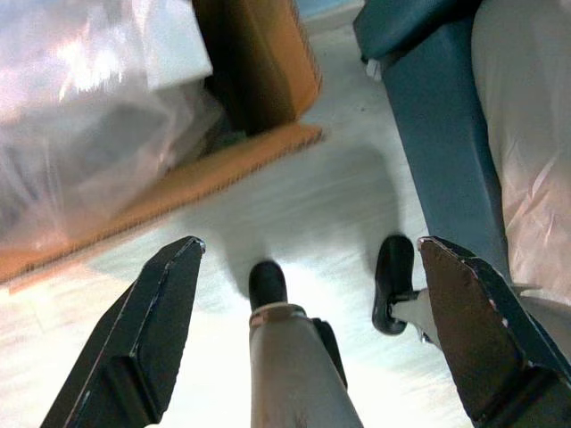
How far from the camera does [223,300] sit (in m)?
0.649

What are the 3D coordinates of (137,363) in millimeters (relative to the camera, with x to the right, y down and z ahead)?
(-28, 29, 67)

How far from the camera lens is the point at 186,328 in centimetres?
9.4

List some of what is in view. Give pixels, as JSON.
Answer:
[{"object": "cardboard box", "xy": [259, 58]}]

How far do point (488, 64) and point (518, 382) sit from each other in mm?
490

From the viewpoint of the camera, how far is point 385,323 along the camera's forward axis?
67.1 centimetres

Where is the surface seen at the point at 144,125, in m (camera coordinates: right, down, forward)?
(-0.106, -0.064, 0.265)

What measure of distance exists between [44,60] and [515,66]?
0.465 m

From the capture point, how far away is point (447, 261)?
0.094 m

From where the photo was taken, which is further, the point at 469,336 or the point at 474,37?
the point at 474,37

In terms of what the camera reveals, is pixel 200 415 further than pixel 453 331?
Yes

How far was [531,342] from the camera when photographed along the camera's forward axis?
6.8 centimetres

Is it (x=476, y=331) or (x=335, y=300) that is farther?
(x=335, y=300)

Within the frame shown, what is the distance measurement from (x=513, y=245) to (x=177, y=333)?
51.8 cm

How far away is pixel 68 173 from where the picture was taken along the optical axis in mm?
262

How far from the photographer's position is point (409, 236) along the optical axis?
0.699 meters

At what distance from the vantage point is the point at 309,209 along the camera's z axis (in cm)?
66.7

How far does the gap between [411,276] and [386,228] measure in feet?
0.336
